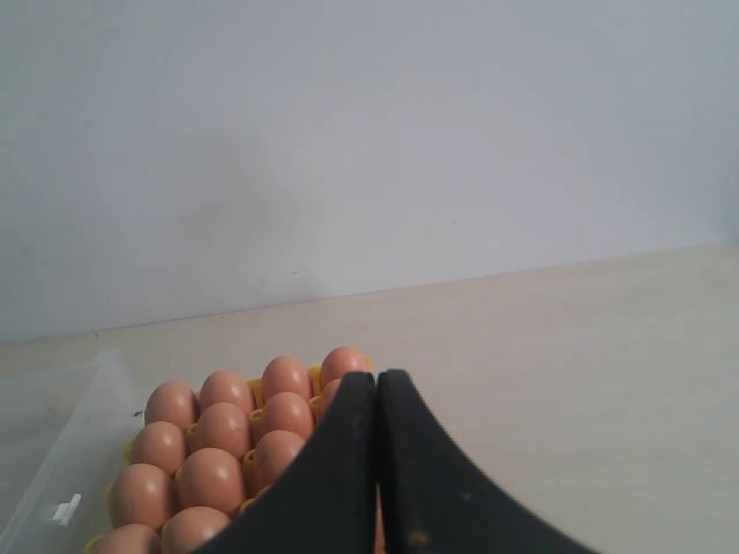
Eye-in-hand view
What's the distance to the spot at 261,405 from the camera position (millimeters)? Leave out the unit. 459
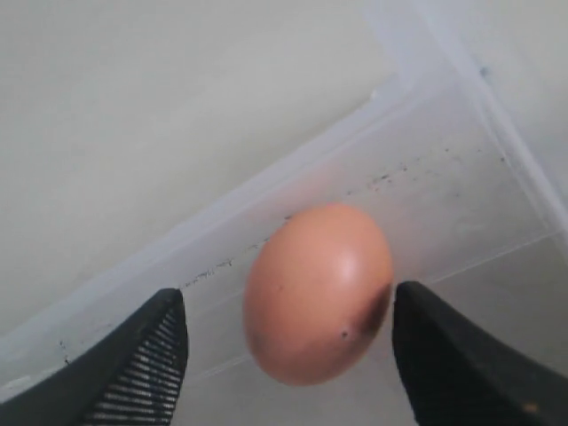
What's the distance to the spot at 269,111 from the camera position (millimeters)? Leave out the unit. 174
